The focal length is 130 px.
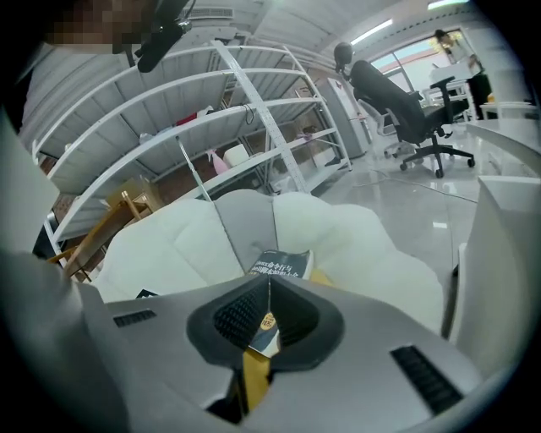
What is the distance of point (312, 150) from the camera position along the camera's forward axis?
1.943m

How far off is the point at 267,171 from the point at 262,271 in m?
1.189

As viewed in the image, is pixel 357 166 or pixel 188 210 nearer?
pixel 188 210

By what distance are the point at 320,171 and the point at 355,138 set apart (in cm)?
112.7

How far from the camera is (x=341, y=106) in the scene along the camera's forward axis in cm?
156.0

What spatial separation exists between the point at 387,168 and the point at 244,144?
63.24 inches

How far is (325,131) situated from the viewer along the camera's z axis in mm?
1216

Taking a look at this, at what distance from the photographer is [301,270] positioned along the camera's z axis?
27.6cm

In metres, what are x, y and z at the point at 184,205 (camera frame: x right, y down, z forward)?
(-0.308, -0.027, 0.400)

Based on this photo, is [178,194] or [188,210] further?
[178,194]

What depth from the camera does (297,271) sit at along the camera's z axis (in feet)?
0.908

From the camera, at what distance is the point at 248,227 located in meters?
0.430

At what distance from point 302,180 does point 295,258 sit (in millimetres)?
840

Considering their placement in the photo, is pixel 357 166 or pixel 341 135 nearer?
pixel 357 166

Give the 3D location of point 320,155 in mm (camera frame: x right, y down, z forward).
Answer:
(826, -992, 1990)

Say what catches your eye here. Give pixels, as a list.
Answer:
- shiny floor (397, 195)

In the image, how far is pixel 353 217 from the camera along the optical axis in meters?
0.284

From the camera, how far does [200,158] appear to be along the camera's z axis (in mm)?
1223
